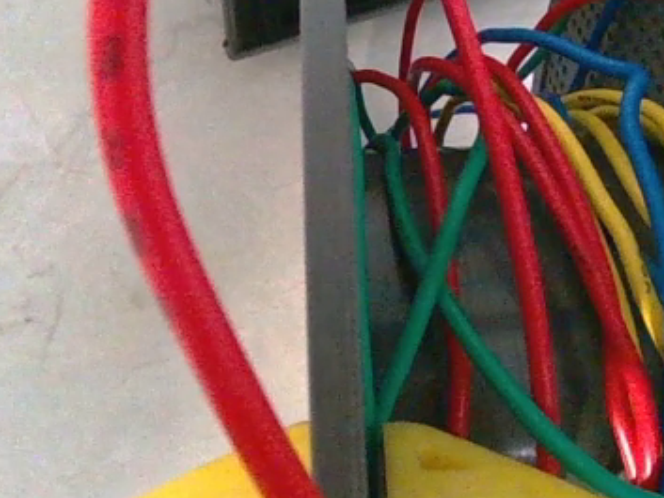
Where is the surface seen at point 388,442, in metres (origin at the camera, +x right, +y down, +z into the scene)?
(0.006, 0.022, 0.085)

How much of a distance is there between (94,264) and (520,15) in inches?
6.96

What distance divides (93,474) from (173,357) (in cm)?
4.0

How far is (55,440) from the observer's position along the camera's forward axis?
0.724 ft

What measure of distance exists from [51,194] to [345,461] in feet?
0.591

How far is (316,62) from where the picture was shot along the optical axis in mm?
75

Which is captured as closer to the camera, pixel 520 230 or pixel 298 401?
pixel 520 230

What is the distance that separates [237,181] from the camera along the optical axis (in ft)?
0.781

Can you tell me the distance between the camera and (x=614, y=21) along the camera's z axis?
15.5cm

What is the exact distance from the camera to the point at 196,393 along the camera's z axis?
9.18 inches

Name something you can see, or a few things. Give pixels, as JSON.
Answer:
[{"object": "red cable", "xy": [142, 109]}]

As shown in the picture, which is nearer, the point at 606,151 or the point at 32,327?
the point at 606,151

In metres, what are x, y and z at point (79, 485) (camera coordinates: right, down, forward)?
(-0.073, 0.069, 0.223)

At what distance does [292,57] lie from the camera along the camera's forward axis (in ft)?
0.799

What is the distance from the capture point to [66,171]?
22.2 centimetres

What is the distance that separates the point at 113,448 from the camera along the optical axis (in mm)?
225

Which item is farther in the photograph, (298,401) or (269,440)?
(298,401)
